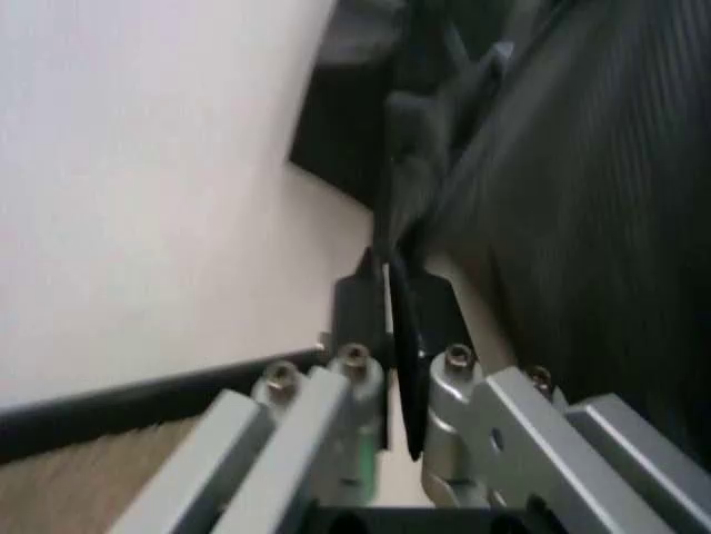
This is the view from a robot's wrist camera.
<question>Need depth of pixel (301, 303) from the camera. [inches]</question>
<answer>16.4</answer>
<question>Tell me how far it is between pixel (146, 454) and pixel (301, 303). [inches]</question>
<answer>8.4</answer>
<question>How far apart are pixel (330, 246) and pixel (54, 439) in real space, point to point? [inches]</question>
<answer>12.7</answer>
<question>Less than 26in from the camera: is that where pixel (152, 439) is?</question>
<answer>yep</answer>
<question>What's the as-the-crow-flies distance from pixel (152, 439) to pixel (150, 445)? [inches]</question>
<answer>0.2</answer>
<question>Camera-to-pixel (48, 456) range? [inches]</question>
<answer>14.7</answer>
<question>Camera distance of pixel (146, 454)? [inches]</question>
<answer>15.7</answer>
